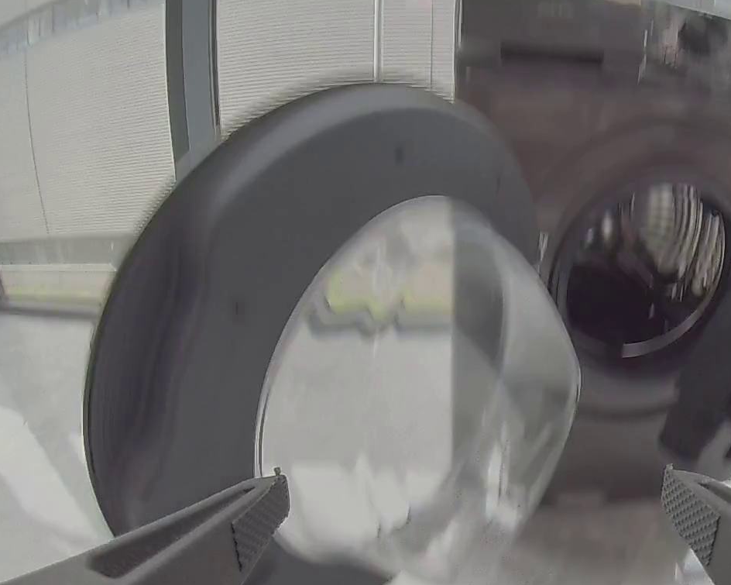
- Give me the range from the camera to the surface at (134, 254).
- ~174 mm
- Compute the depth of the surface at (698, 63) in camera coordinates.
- ~309 mm
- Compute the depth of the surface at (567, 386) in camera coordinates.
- ~334 mm
